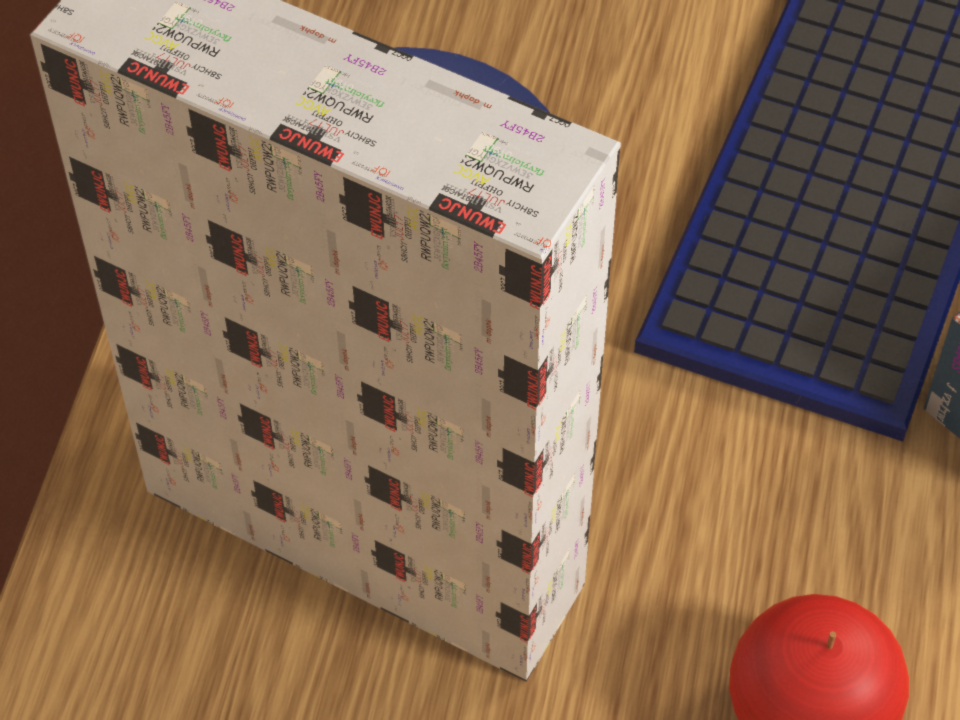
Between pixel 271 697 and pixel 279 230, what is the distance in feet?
0.85

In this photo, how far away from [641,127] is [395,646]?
1.026 ft

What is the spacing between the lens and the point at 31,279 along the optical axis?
209.9 centimetres

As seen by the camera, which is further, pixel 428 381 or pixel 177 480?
pixel 177 480

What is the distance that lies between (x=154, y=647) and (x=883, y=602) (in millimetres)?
315

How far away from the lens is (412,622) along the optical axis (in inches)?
36.20

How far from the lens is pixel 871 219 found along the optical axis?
102.4 centimetres

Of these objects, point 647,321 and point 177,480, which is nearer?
point 177,480

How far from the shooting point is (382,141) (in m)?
0.68

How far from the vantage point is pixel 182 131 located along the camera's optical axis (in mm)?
709

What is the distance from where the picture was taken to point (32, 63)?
2.26 m

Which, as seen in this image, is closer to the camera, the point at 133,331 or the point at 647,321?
the point at 133,331

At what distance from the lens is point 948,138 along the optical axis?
1.06 meters

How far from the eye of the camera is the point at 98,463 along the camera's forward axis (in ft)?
3.18

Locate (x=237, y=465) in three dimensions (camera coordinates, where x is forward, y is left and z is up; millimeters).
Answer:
(888, 101, -44)

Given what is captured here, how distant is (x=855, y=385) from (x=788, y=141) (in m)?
0.14

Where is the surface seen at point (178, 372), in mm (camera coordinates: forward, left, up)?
(850, 120, -5)

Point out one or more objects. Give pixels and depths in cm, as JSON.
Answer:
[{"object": "box", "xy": [346, 302], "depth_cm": 74.0}]
